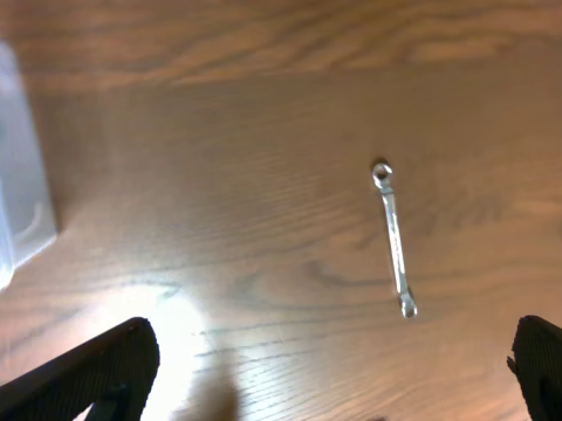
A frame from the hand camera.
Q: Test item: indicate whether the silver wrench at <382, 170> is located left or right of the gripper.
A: right
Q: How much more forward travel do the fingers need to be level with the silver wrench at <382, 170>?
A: 29.2 cm
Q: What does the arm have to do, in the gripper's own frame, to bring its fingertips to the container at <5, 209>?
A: left 20.3 cm / down 2.7 cm / forward 14.1 cm
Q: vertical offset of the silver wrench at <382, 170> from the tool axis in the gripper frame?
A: down 5.2 cm
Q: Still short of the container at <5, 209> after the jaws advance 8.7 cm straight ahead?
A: yes
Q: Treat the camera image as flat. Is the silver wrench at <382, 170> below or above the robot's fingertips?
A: above
